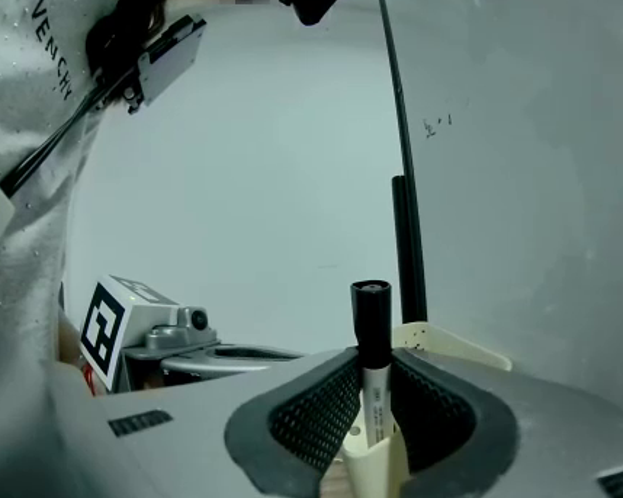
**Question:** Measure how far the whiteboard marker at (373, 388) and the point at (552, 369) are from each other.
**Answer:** about 9.7 cm

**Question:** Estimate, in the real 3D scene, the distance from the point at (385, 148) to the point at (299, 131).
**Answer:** about 60.3 cm

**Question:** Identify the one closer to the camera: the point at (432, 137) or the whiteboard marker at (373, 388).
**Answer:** the whiteboard marker at (373, 388)

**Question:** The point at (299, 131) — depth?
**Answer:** about 137.9 cm

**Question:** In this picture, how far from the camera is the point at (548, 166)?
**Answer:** about 6.3 cm

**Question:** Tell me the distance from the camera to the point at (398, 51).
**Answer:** about 22.2 cm

